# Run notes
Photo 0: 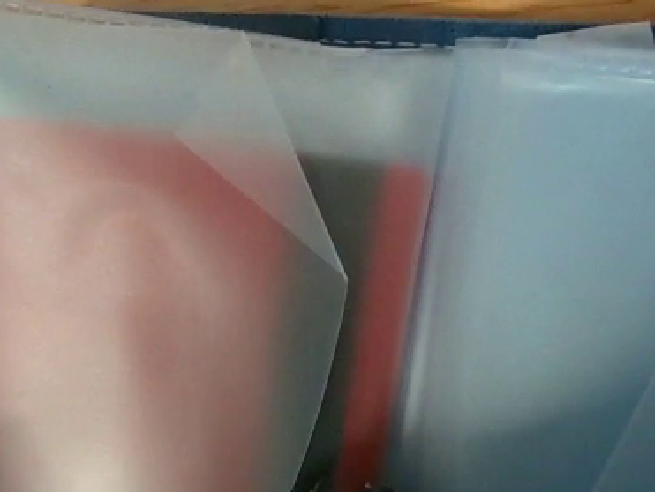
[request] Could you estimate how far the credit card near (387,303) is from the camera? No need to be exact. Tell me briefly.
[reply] About 9 cm.
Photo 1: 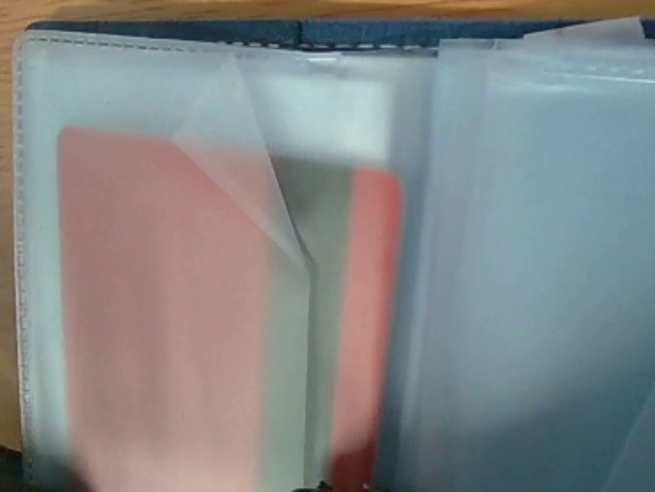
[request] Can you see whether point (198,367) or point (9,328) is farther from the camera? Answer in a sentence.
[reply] I'd go with point (9,328).
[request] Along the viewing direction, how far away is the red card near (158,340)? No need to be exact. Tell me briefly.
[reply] 11 cm.
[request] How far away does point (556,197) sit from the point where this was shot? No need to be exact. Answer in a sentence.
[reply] The camera is 7 cm from point (556,197).
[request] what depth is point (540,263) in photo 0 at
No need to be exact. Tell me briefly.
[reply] Maybe 8 cm.
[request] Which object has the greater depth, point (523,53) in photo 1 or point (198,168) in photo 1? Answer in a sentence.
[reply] Point (198,168) in photo 1 is the farther one.
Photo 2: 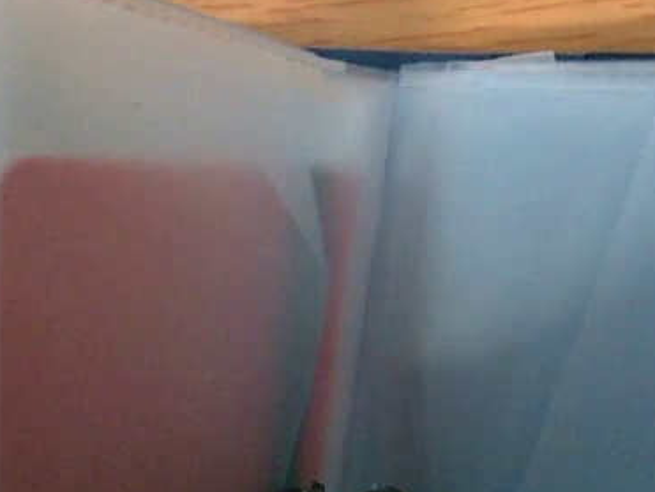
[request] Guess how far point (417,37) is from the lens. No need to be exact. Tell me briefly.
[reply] Estimated at 10 cm.
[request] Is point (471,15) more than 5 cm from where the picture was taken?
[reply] Yes
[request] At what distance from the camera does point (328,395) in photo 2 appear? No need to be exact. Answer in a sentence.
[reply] It's about 9 cm away.
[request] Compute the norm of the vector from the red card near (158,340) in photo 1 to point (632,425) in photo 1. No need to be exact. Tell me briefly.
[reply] Looks like 7 cm.
